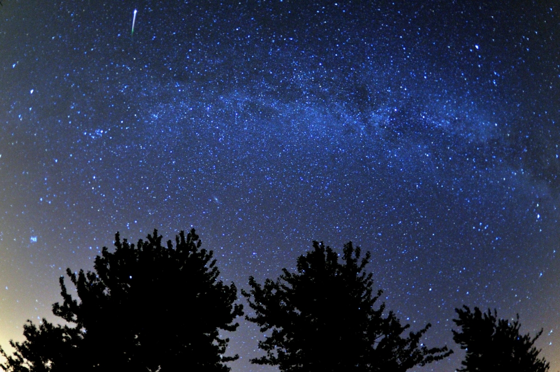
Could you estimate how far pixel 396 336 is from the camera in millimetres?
7539

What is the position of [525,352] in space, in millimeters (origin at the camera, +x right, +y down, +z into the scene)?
(8599, 5828, 11594)

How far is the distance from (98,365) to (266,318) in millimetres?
3798

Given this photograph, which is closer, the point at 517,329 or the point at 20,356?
the point at 20,356

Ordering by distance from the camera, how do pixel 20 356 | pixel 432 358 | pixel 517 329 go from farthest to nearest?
pixel 517 329, pixel 432 358, pixel 20 356

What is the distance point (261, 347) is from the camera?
8.37 m

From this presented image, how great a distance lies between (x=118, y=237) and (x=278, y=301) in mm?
4172

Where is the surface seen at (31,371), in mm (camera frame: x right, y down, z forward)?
(-4306, 3219, 5742)

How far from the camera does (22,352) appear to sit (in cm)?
593

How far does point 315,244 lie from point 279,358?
123 inches

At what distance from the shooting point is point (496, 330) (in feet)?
40.9

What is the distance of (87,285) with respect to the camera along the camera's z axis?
671cm

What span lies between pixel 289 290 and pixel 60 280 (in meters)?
5.23

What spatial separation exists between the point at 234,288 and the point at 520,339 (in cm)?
1101

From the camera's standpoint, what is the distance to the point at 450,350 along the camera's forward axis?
766cm

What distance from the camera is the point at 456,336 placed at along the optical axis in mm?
13461

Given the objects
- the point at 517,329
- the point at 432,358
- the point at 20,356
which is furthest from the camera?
the point at 517,329

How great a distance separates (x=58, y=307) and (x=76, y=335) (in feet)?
2.63

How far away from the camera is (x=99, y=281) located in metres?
6.90

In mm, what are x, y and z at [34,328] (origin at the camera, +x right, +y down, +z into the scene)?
(-4544, 2639, 6113)

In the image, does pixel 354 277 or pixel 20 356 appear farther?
pixel 354 277

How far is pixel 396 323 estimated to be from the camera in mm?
7812
